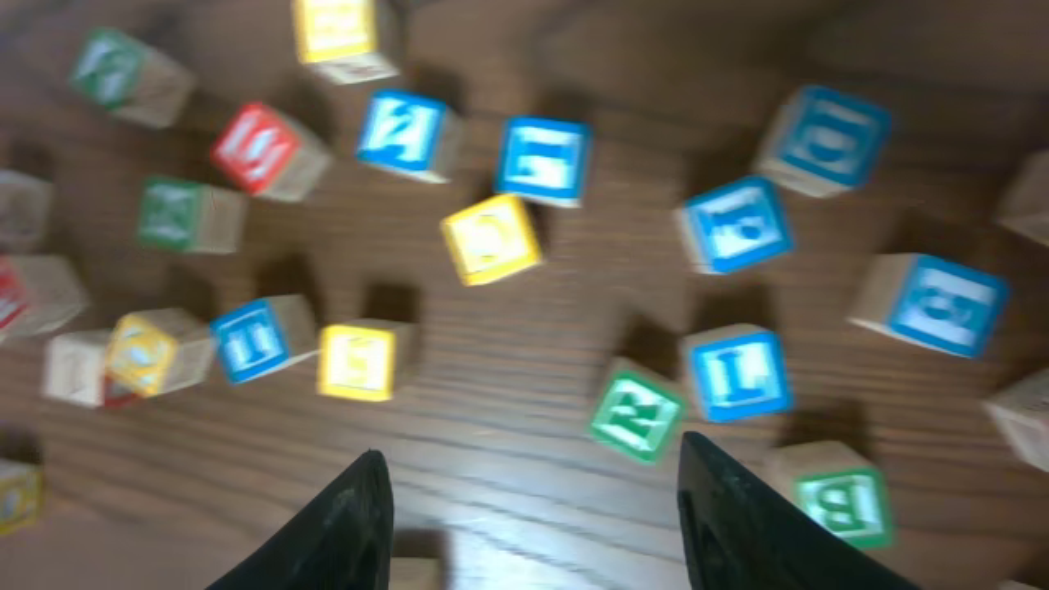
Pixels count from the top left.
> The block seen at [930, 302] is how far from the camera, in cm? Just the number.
19.0
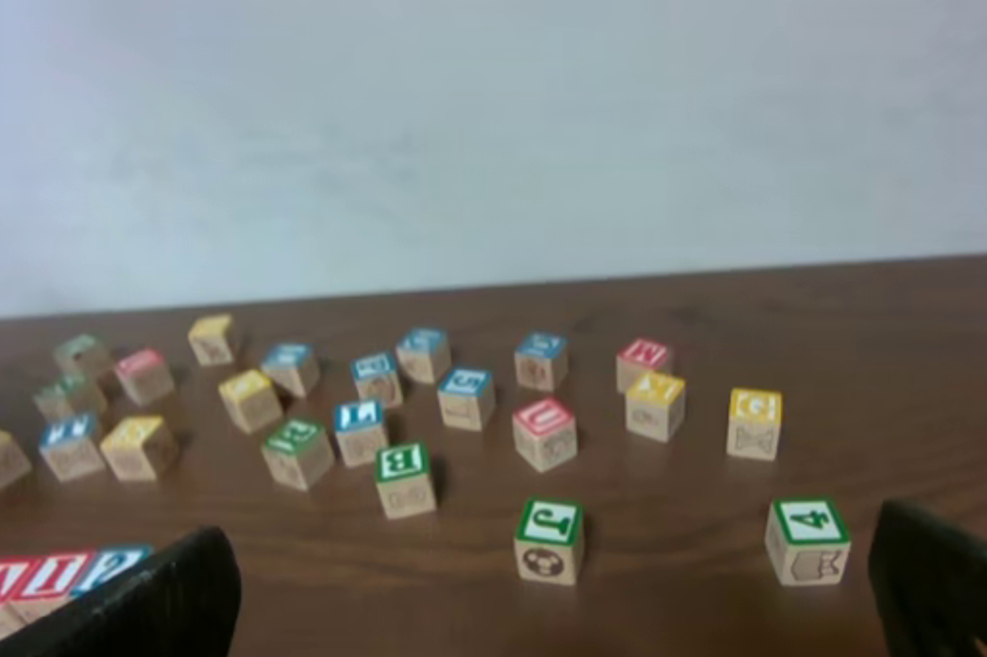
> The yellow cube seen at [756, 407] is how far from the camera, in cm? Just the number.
38.4
